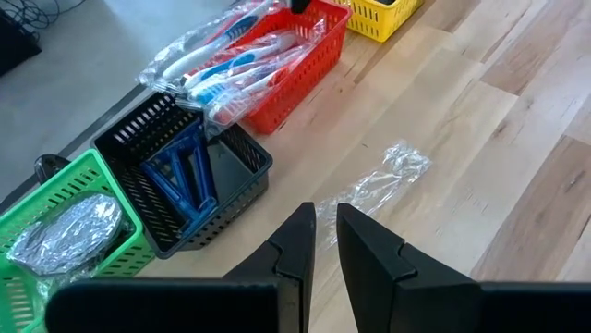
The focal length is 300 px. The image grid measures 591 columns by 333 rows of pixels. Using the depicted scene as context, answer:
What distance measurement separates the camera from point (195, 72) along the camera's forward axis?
10.76 inches

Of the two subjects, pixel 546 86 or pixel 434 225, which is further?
pixel 546 86

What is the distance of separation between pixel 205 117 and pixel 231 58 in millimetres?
81

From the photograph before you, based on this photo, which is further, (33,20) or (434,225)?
(33,20)

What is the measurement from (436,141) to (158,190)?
26.9 centimetres

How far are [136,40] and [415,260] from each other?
2.341 meters

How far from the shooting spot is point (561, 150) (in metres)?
0.247

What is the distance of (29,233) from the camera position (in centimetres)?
24.9

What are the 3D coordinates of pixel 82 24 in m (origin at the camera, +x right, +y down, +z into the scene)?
(-1.573, -1.056, 2.161)

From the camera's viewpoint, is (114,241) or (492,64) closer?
(114,241)

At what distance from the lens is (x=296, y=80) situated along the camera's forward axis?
0.972 feet

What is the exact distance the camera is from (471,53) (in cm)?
30.9

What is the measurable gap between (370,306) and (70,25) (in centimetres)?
292.7

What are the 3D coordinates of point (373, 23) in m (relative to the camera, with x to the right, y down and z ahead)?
(0.081, -0.156, 0.319)

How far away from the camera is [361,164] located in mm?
278

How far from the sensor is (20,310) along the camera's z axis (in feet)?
0.855

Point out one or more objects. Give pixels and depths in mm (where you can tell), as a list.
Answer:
- black bin (175, 176): 298 mm
- clear wrapper (383, 180)

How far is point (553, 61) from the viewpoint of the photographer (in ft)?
0.937
